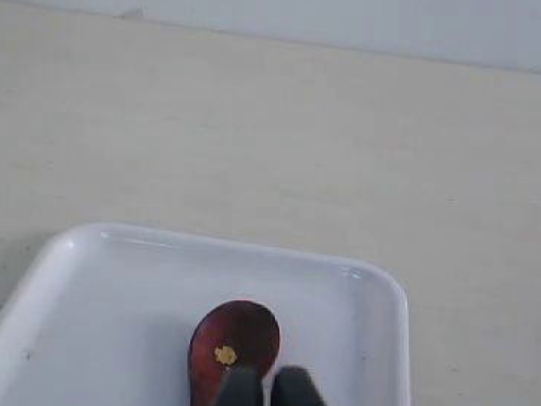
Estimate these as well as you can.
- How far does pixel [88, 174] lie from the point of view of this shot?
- 475 mm
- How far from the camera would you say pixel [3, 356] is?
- 338 mm
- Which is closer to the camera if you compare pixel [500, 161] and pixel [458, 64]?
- pixel [500, 161]
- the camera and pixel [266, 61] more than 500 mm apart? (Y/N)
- Y
